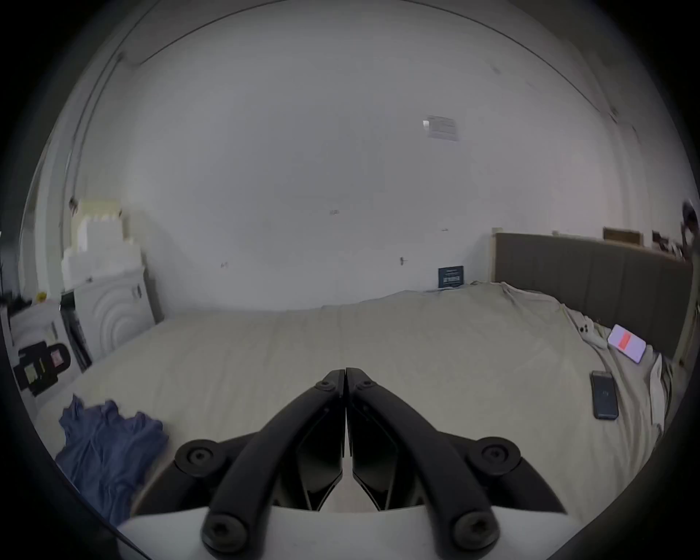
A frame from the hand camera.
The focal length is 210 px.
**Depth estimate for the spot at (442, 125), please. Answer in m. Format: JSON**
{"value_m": 0.963}

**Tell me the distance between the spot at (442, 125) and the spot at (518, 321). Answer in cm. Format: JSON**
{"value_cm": 117.0}

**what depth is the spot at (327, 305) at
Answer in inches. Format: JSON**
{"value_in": 42.5}

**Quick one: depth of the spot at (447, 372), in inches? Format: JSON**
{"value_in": 16.9}

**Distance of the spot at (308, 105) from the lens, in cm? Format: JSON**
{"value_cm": 87.6}

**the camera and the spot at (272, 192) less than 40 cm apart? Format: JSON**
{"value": false}

